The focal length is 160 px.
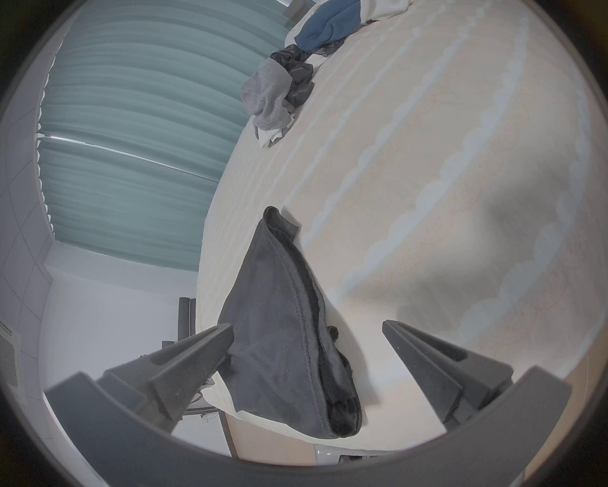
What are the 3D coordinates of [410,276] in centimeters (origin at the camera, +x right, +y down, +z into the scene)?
(7.1, 2.2, 9.7)

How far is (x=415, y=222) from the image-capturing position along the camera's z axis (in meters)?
0.10

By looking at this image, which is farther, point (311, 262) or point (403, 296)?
point (311, 262)

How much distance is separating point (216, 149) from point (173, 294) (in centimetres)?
205.8

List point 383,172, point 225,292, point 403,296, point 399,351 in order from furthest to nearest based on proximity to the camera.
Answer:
point 225,292 → point 383,172 → point 403,296 → point 399,351

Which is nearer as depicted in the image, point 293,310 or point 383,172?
point 383,172

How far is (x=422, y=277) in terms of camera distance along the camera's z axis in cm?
9.0

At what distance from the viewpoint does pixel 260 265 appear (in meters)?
0.24

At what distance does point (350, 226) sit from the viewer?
0.478ft

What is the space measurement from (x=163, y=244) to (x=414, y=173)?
2611 mm

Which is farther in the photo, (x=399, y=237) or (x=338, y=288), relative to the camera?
(x=338, y=288)

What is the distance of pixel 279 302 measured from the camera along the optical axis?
19.5cm

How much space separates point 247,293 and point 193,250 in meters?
2.34

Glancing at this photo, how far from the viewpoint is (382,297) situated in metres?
0.11

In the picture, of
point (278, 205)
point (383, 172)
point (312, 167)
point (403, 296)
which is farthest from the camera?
point (278, 205)

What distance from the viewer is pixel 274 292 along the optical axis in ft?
0.68

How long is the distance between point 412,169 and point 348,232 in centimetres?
7.5

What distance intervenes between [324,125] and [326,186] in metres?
0.11

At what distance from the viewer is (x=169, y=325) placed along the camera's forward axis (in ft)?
6.00

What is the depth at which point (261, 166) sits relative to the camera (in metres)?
0.38

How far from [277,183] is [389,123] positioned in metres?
0.20

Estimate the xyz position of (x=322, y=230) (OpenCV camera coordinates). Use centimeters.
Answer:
(2.0, -1.5, 17.2)

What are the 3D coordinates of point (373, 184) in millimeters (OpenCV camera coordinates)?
(61, -52, 133)
